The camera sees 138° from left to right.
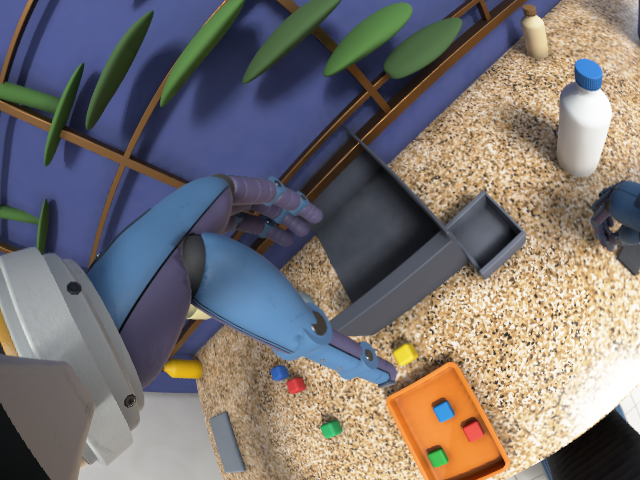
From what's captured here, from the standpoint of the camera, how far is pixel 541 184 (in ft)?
1.174

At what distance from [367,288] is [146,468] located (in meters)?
1.504

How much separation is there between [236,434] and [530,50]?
1.366m

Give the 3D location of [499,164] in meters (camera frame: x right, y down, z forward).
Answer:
(0.352, -0.148, 0.423)

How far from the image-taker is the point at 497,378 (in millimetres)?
325

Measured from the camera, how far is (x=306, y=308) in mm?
105

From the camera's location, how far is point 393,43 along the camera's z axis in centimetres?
38.6

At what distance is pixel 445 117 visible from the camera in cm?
53.1

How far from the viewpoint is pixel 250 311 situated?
0.086m

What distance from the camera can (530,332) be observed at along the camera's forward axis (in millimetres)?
314

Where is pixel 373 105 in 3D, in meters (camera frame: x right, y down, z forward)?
(0.107, -0.270, 0.478)

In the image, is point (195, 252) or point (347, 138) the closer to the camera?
point (195, 252)

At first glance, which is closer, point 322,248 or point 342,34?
point 342,34

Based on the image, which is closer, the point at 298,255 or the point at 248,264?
the point at 248,264

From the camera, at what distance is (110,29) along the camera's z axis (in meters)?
0.204

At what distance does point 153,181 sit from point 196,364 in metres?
0.769

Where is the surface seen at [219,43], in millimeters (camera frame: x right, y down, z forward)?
(-150, -293, 299)

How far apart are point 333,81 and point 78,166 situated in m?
0.487

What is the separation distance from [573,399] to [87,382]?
0.530 meters

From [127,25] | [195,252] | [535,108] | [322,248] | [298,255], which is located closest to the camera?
[195,252]

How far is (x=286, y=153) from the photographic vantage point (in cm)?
49.3

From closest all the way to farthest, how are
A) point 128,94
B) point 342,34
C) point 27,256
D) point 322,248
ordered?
point 27,256 → point 128,94 → point 342,34 → point 322,248

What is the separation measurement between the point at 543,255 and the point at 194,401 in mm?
1829
